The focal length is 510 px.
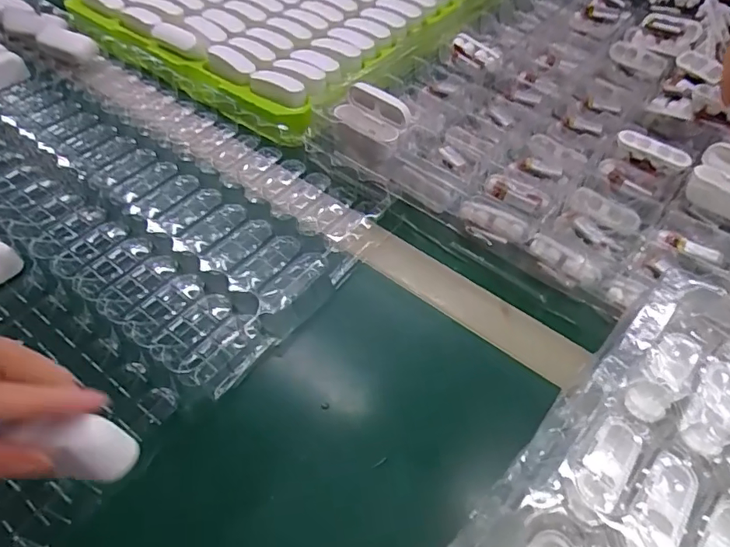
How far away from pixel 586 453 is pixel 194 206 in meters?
0.357

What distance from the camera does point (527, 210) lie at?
0.444 m

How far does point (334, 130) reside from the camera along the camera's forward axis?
462mm

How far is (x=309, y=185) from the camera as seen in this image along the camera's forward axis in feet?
1.552

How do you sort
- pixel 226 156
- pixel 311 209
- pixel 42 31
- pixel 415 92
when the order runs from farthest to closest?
1. pixel 42 31
2. pixel 415 92
3. pixel 226 156
4. pixel 311 209

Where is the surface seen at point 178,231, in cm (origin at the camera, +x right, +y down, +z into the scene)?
(-15.8, -3.5, 44.3)

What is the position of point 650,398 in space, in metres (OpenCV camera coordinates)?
(0.159, 0.070, 0.280)

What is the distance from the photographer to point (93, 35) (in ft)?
2.067

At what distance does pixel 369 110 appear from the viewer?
0.452 metres

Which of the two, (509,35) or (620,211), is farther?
(509,35)

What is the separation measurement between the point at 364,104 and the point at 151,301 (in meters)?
0.240

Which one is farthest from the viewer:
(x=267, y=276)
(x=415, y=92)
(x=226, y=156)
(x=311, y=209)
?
(x=415, y=92)

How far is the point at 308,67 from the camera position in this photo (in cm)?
55.1

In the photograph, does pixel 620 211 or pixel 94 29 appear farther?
pixel 94 29

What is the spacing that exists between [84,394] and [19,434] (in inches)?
1.14

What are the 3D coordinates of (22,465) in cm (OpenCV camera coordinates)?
(-14.8, 8.3, 22.9)

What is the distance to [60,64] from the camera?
1.927 ft

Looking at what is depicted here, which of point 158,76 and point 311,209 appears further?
point 158,76

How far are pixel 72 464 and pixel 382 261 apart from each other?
25.7 centimetres

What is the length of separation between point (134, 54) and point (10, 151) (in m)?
0.176

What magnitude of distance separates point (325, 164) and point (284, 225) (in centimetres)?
7.6

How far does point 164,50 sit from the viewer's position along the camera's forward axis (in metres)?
0.582

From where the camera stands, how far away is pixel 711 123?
45.6cm
